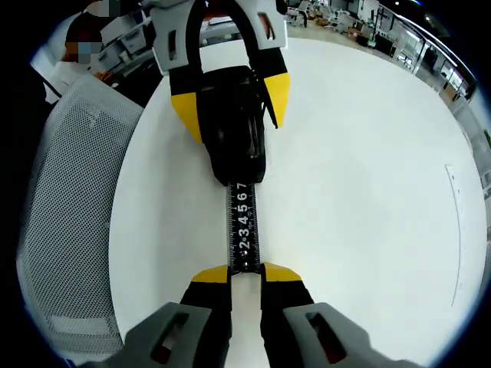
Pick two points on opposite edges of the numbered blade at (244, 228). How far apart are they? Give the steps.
Real size ~ 2.3 cm
Endpoints: (228, 229), (257, 228)
Apparent size = sqrt((257 - 228)**2 + (229 - 228)**2) = 29 px
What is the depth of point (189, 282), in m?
0.124
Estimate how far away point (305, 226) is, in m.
0.133
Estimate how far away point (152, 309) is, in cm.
11.4
